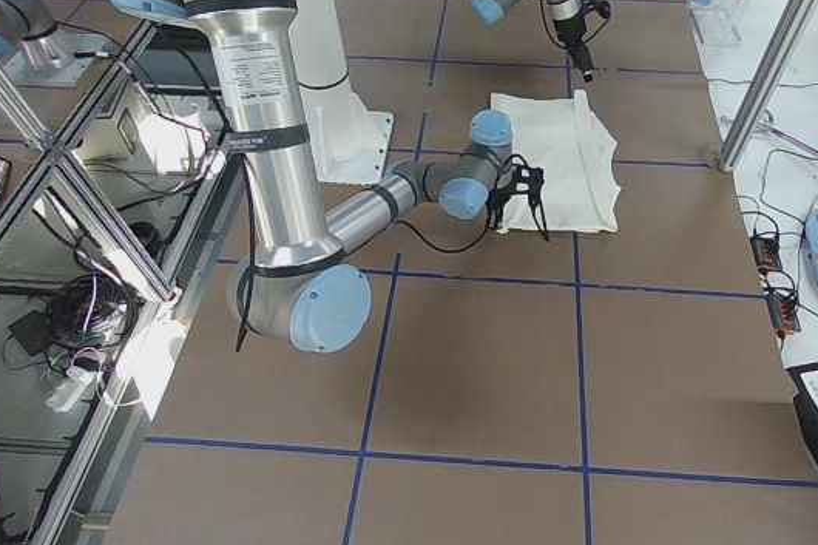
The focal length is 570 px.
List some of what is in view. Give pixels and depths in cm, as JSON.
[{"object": "white grabber stick tool", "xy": [766, 121], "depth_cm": 166.6}, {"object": "clear acrylic rack", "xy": [719, 22], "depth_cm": 197.5}]
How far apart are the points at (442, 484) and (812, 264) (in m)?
1.037
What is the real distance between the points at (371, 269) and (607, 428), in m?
0.597
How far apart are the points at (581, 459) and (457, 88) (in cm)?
110.0
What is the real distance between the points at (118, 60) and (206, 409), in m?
1.314
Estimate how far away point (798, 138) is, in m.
1.659
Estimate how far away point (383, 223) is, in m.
0.986
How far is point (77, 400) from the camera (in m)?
1.842
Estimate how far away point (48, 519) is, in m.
1.630
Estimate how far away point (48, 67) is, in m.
1.693
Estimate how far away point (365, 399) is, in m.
1.080
